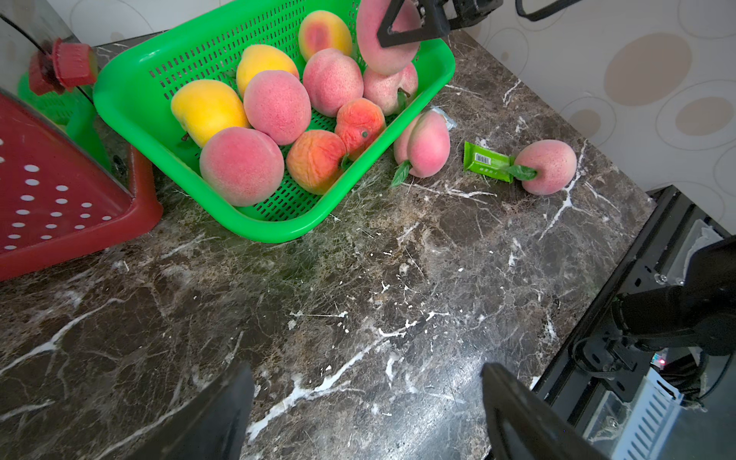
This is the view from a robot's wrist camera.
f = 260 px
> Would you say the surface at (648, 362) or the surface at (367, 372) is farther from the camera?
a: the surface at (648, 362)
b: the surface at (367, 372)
a
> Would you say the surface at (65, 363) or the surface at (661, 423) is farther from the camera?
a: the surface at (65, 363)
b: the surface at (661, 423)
b
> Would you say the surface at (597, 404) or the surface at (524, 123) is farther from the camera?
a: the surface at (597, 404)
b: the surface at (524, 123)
b
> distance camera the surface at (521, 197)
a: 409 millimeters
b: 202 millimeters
a
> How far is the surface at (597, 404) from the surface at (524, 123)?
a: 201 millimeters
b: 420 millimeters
b
